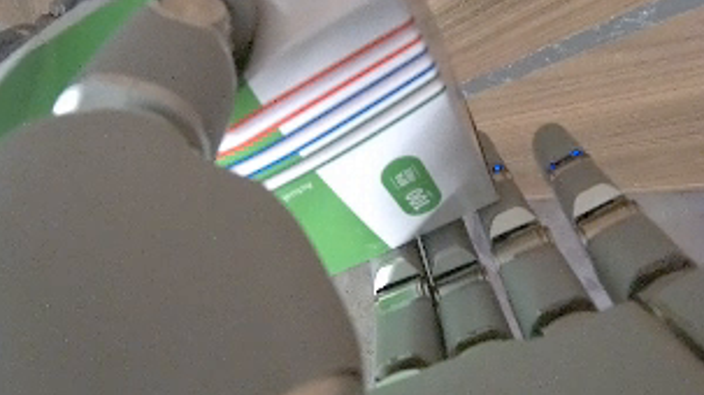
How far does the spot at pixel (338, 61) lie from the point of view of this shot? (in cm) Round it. 11 cm
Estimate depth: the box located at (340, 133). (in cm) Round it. 12 cm
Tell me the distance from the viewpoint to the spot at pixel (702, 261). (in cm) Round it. 44 cm
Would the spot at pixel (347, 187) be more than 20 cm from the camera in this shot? No
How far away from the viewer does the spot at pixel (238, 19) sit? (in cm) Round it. 10 cm
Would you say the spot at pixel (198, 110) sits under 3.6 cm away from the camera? No
